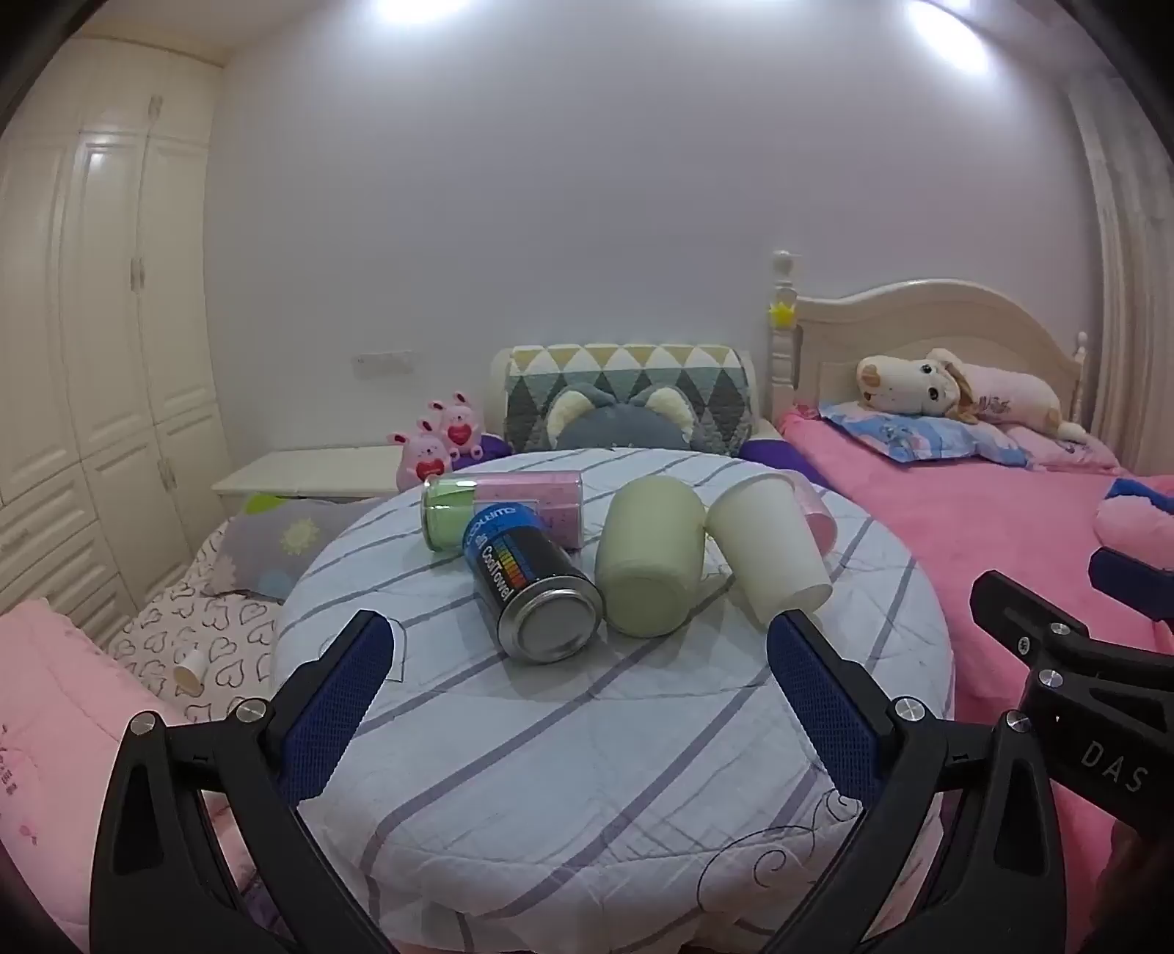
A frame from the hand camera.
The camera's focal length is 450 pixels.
Query: Depth reading at the green cup near (650, 558)?
Result: approximately 25.9 cm
Query: How wide is the green cup near (650, 558), so I know how far to open the claw?
Result: approximately 6.7 cm
Query: Depth estimate for the white cup near (756, 521), please.
Result: approximately 28.4 cm
